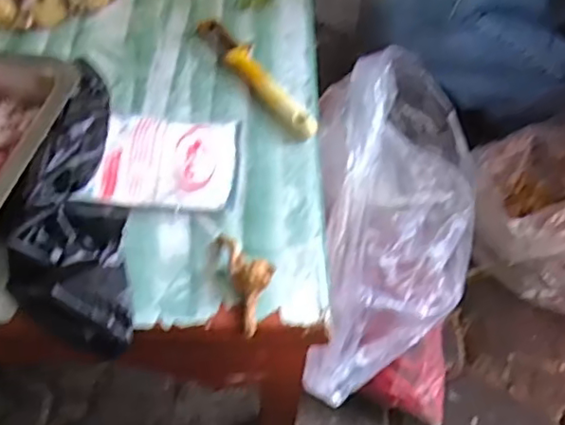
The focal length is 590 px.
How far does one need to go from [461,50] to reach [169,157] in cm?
47.4

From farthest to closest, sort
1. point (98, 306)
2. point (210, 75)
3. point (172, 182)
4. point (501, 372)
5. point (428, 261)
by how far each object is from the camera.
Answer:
point (501, 372), point (428, 261), point (210, 75), point (172, 182), point (98, 306)

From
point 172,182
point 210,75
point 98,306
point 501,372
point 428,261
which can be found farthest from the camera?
point 501,372

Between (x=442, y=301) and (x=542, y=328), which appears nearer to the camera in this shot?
(x=442, y=301)

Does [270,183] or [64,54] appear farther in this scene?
[64,54]

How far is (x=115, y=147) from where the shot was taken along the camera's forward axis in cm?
44.4

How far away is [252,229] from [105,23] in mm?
282

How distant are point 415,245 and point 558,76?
0.410m

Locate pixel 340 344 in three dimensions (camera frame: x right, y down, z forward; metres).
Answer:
(0.054, 0.121, 0.544)

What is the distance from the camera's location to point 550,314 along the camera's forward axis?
78.9cm

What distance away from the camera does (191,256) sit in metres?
0.413

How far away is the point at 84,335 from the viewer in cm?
36.7

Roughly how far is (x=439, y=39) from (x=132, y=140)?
1.497 feet

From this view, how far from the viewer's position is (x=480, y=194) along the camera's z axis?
83.3 cm

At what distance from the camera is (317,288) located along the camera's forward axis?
1.323 ft

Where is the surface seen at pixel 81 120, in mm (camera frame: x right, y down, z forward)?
(-145, -66, 425)

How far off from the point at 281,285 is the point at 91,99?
0.661 ft

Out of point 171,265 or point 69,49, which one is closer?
point 171,265

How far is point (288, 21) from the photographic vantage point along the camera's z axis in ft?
1.917

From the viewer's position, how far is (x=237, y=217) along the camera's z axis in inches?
17.07

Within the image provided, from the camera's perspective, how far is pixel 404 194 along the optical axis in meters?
0.664

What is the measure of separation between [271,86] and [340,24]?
0.747 metres

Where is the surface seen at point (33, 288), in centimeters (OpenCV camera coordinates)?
(-15.8, 4.9, 37.7)
